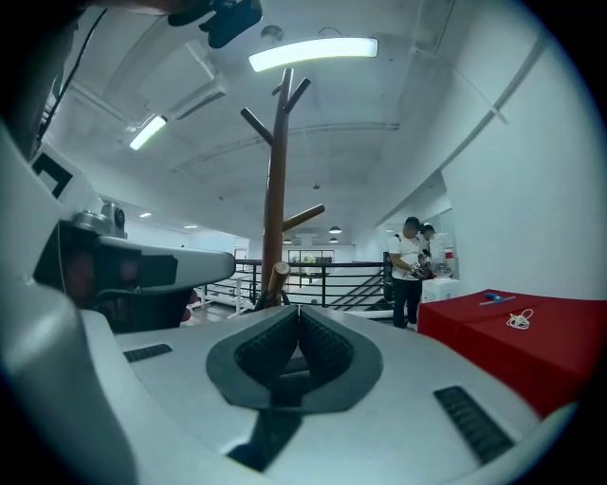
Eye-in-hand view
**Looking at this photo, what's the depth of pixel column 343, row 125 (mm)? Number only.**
2125

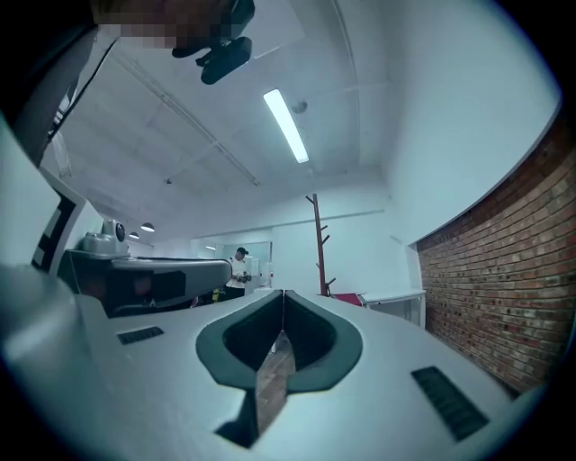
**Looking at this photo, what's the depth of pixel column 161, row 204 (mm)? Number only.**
3863

